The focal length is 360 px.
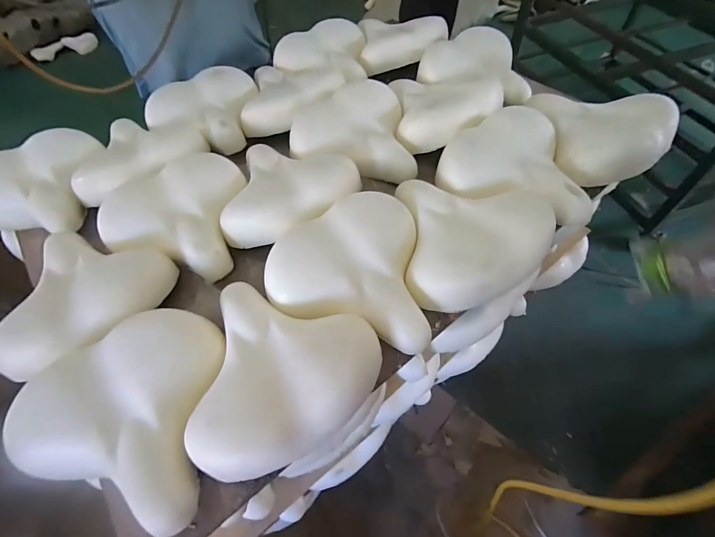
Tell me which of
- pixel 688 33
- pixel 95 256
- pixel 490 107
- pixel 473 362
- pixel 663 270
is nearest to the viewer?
pixel 663 270

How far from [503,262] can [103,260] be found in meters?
0.591

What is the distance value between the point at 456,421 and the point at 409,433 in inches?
6.93

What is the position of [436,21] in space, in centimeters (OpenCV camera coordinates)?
(19.5, -60.8, 89.4)

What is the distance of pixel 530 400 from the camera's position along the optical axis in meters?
1.207

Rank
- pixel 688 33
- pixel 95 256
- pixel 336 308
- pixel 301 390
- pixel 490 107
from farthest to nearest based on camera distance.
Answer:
pixel 688 33 → pixel 490 107 → pixel 95 256 → pixel 336 308 → pixel 301 390

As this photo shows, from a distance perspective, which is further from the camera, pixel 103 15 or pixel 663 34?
pixel 663 34

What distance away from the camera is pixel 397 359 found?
0.501 m

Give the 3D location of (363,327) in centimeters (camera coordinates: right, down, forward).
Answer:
(0.8, 7.6, 46.9)

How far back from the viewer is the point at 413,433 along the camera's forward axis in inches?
47.90

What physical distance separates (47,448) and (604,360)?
126.9 centimetres

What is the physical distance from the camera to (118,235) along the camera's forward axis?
0.594m

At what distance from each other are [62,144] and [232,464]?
27.47 inches

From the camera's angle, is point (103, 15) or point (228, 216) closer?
point (228, 216)

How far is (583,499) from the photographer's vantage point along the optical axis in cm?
44.9

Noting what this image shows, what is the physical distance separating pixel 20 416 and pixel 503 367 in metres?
1.236

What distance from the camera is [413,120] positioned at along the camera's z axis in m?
0.682

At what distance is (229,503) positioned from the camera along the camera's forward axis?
421 millimetres

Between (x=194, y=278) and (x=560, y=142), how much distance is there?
68.9 cm

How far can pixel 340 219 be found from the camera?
535mm

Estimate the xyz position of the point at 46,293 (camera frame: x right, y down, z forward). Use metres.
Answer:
(-0.443, 0.035, 0.517)

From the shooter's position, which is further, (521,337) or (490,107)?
(521,337)

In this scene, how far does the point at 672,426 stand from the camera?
3.089 ft
